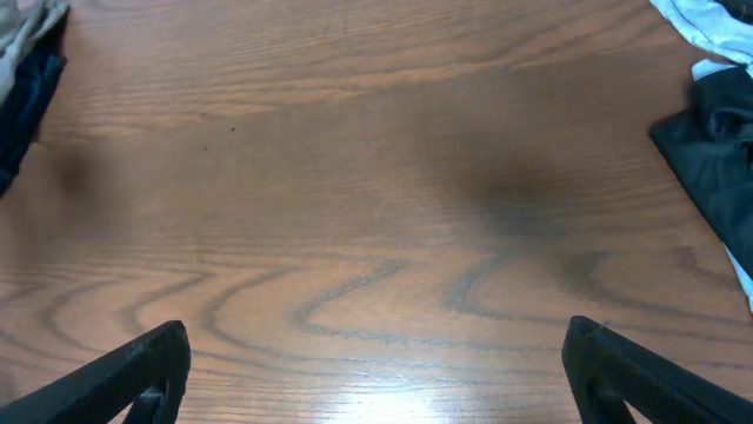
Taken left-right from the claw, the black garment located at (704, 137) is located 24.9 centimeters to the right.
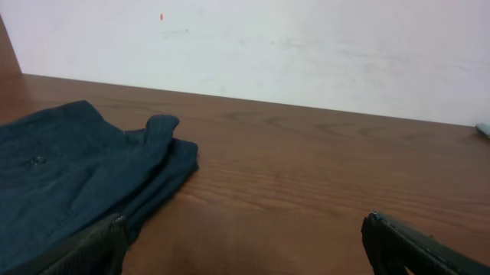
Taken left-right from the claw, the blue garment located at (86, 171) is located 17.5 centimeters to the left.
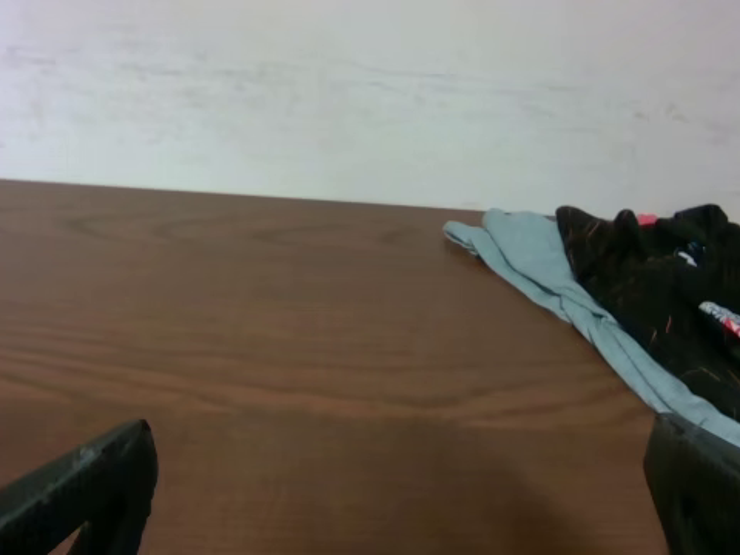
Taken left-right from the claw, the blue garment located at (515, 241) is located 11.7 centimeters to the right.
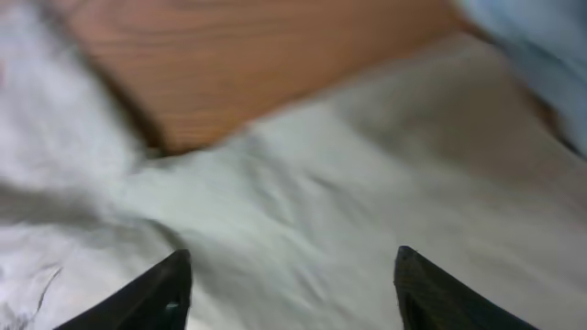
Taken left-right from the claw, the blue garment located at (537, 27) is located 14.2 centimeters to the right.
